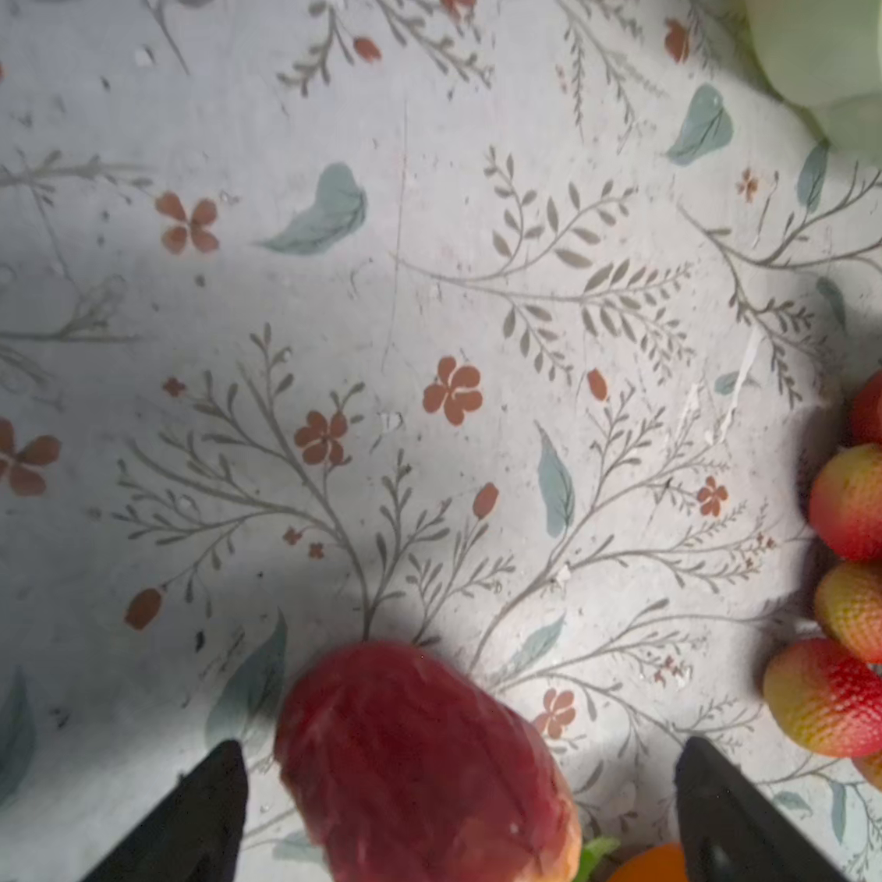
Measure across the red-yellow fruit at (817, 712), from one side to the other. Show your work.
Physical size ~ 3.5 cm
Opposite edges: (791, 739), (866, 664)
Size in pixels = sqrt((866 - 791)**2 + (739 - 664)**2) = 106 px
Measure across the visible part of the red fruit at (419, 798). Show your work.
Physical size ~ 4.7 cm
Opposite edges: (325, 848), (539, 736)
Size in pixels = sqrt((539 - 325)**2 + (848 - 736)**2) = 242 px
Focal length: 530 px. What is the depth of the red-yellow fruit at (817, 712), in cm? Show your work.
Depth = focal length * physical size / size in pixels = 530 * 3.5 / 106 = 17.5 cm
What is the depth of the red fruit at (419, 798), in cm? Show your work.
Depth = focal length * physical size / size in pixels = 530 * 4.7 / 242 = 10.3 cm
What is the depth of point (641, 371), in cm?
16.6
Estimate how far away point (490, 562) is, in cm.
14.7
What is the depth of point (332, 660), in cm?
11.8
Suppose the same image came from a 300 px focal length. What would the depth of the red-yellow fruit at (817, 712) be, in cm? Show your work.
Depth = focal length * physical size / size in pixels = 300 * 3.5 / 106 = 9.9 cm
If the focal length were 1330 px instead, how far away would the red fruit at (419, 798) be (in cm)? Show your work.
Depth = focal length * physical size / size in pixels = 1330 * 4.7 / 242 = 25.8 cm
